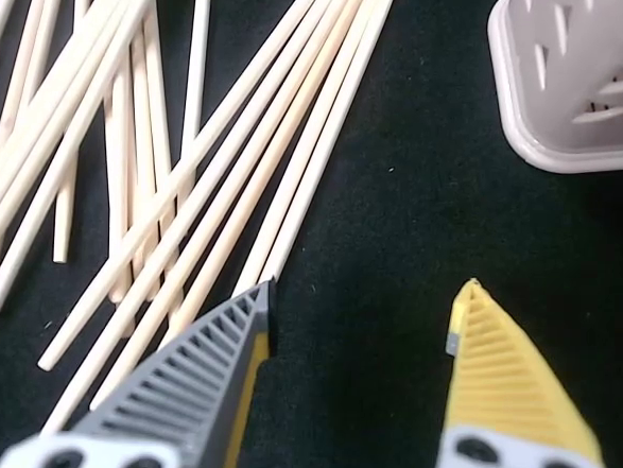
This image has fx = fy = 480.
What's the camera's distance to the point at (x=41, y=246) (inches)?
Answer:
6.7
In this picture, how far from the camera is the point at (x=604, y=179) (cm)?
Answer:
15.8
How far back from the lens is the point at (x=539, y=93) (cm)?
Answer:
14.7
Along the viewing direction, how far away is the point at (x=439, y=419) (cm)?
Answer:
14.5
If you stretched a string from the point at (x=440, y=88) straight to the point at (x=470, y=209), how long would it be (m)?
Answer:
0.045
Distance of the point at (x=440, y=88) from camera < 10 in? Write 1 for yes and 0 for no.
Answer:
1
